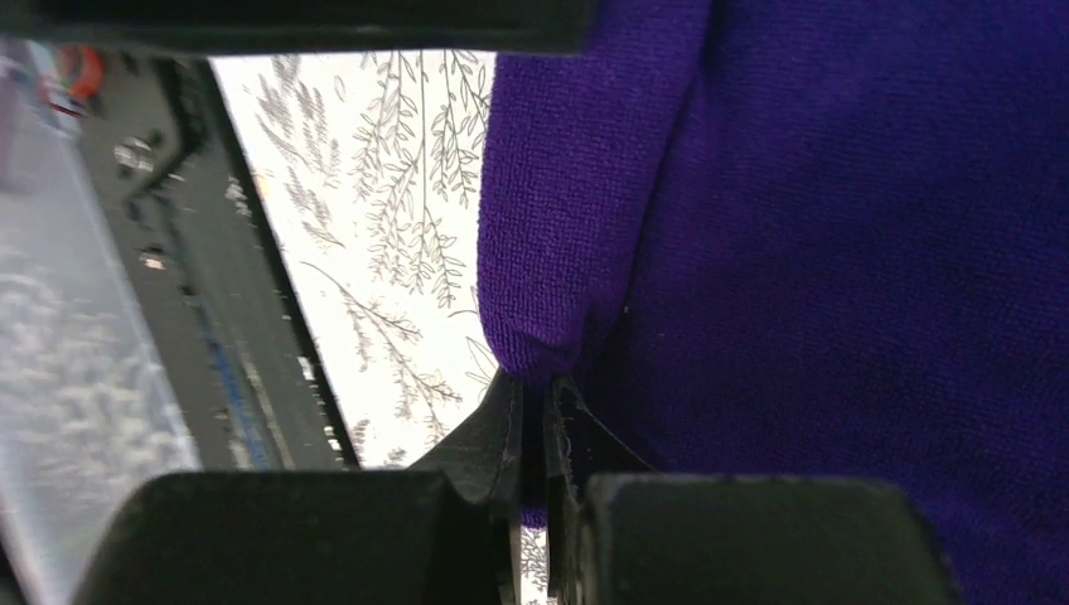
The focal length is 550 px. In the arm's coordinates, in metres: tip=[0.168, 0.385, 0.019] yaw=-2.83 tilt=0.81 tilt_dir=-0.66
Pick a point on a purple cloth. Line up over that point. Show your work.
Purple cloth: pixel (773, 227)
Going straight down, the gripper lands at: (558, 359)
Offset right in the image ≈ 0.056 m
Offset up in the image ≈ 0.041 m
Image right, in the arm's axes = (cos(yaw), sin(yaw)) = (cos(-2.83), sin(-2.83)) = (-0.952, -0.307)
Image up, in the arm's axes = (-sin(yaw), cos(yaw)) = (0.307, -0.952)
Move = offset right × image right + offset up × image up = 0.056 × (-0.952, -0.307) + 0.041 × (0.307, -0.952) = (-0.041, -0.056) m
Goal = tip + move = (0.168, 0.385) + (-0.041, -0.056) = (0.127, 0.329) m
Distance to move = √((-0.041)² + (-0.056)²) = 0.069 m
Already lined up (within 0.02 m)? 0.069 ≥ 0.02, so no
